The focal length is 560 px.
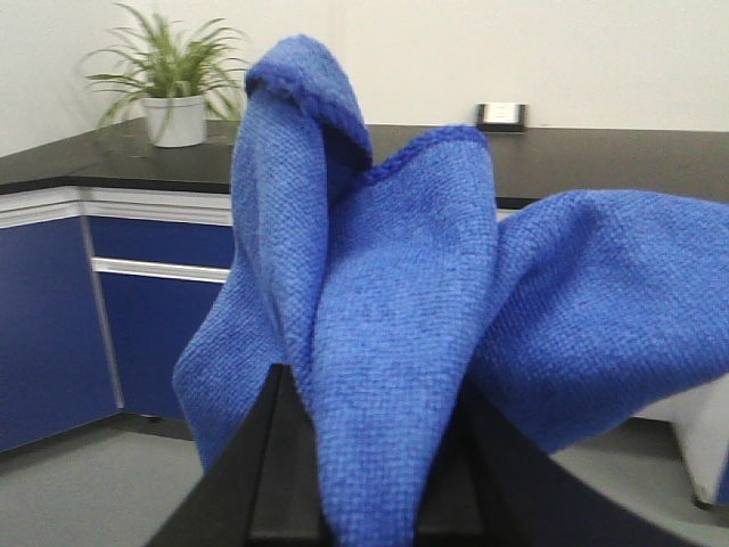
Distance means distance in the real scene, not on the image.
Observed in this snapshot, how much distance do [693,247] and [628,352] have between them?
0.084ft

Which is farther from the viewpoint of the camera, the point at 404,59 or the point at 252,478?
the point at 404,59

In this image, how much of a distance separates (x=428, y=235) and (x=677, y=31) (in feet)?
5.728

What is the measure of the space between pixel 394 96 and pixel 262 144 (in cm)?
170.2

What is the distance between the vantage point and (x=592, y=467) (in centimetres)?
147.5

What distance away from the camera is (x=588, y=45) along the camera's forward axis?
1.585m

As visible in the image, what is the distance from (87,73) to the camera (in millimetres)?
1639

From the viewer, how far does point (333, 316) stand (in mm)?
101

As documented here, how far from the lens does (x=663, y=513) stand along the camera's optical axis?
1.337 metres

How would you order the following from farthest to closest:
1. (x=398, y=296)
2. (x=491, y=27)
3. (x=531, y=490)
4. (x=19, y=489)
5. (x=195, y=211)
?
(x=491, y=27)
(x=19, y=489)
(x=195, y=211)
(x=398, y=296)
(x=531, y=490)

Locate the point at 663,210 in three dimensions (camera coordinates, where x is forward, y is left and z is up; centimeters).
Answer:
(11.9, -6.3, 0.9)

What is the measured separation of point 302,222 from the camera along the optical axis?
0.108 m

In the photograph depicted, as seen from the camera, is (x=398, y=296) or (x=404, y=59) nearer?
(x=398, y=296)

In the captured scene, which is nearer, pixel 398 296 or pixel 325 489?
pixel 325 489

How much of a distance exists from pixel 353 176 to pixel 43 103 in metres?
1.660

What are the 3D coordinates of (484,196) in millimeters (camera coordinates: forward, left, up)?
(113, -24, 12)

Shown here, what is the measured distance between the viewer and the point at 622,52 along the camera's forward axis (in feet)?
5.172

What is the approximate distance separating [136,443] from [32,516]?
29.3 cm

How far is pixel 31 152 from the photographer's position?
1469 millimetres

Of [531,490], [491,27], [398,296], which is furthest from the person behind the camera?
[491,27]

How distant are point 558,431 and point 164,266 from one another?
1335 mm

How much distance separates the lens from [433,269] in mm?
105

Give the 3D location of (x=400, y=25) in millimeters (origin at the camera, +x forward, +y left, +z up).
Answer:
(1663, -109, 672)
